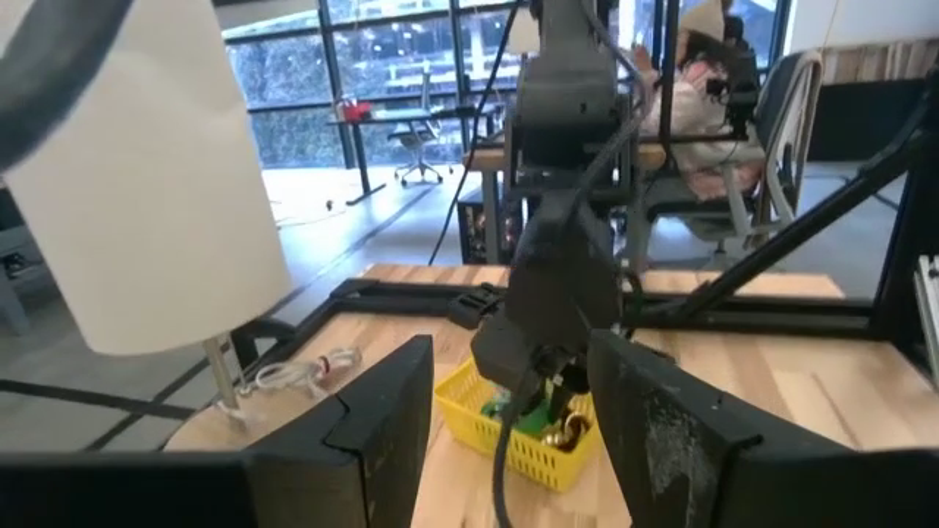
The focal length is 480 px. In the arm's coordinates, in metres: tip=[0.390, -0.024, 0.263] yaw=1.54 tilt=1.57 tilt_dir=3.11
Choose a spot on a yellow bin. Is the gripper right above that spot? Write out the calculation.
Yellow bin: at (552, 467)
Where the gripper would land: below the picture
Error right in the picture ≈ 0.039 m
Error up in the picture ≈ 0.211 m
Picture right, in the arm's axes = (cos(yaw), sin(yaw)) = (cos(1.54), sin(1.54)) = (0.031, 1.000)
Picture up, in the arm's axes = (-sin(yaw), cos(yaw)) = (-1.000, 0.031)
Move = error right × picture right + error up × picture up = 0.039 × (0.031, 1.000) + 0.211 × (-1.000, 0.031) = (-0.210, 0.046) m
New position = tip + move = (0.390, -0.024) + (-0.210, 0.046) = (0.180, 0.022) m
Distance to move = √((-0.210)² + 0.046²) = 0.215 m
Lined up (within 0.02 m)? 0.215 ≥ 0.02, so no
